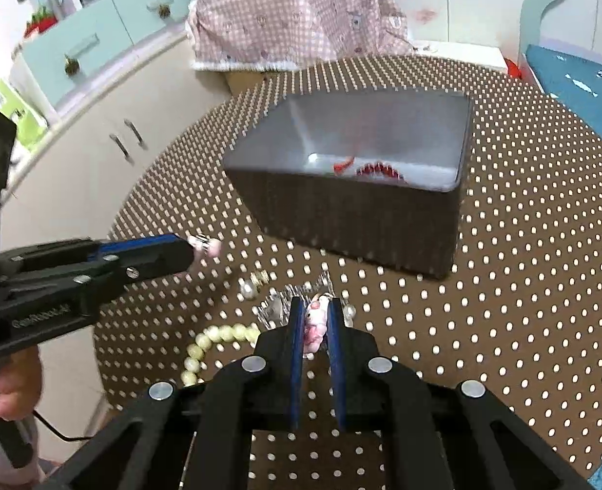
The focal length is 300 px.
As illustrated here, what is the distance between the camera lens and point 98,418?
775mm

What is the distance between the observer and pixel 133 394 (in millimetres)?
176

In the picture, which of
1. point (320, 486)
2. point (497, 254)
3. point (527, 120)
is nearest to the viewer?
point (320, 486)

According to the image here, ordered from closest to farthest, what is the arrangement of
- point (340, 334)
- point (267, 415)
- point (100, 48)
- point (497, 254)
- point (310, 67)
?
point (267, 415), point (340, 334), point (497, 254), point (310, 67), point (100, 48)

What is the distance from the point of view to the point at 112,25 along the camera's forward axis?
66.1cm

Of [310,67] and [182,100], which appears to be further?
[182,100]

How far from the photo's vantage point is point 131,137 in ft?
2.681

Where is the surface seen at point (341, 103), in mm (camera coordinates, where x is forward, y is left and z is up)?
(206, -30, 106)

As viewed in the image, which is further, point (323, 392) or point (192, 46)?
point (192, 46)

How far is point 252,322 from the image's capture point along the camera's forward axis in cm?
19.1

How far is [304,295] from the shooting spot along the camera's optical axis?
193 millimetres

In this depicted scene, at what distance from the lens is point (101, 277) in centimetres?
10.7

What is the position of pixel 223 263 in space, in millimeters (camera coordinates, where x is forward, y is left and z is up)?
(226, 59, -15)

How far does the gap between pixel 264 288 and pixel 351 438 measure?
11.4 centimetres

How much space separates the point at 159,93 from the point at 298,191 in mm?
977

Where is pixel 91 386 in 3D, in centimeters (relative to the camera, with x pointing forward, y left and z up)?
(76.1, 71.7, -48.8)

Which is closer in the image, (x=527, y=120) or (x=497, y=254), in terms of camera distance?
(x=497, y=254)

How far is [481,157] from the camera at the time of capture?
222mm

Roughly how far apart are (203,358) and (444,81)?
0.397 meters

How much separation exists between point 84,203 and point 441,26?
1.676 meters

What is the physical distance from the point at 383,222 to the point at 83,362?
1033 millimetres

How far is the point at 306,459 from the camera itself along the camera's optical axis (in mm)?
132

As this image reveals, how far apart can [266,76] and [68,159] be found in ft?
2.448
